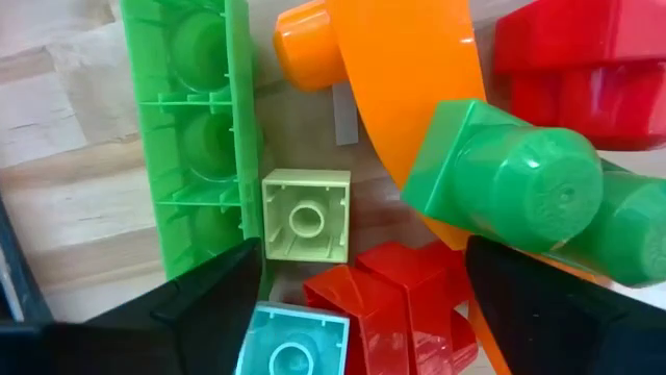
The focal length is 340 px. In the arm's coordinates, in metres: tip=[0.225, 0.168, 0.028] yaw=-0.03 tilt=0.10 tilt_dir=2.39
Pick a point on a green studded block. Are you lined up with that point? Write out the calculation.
Green studded block: at (509, 188)
Going straight down, the gripper lands at: (366, 207)
Offset right in the image: about 0.028 m
Offset up in the image: about 0.031 m
Image right, in the arm's axes = (cos(yaw), sin(yaw)) = (cos(-0.03), sin(-0.03)) = (1.000, -0.030)
Image up, in the arm's axes = (-sin(yaw), cos(yaw)) = (0.030, 1.000)
Move = offset right * image right + offset up * image up = 0.028 * (1.000, -0.030) + 0.031 * (0.030, 1.000) = (0.029, 0.030) m
New position = tip + move = (0.225, 0.168) + (0.029, 0.030) = (0.254, 0.198) m
Length of the move = sqrt(0.029^2 + 0.030^2) = 0.042 m
Lined up (within 0.02 m)? 0.042 >= 0.02, so no
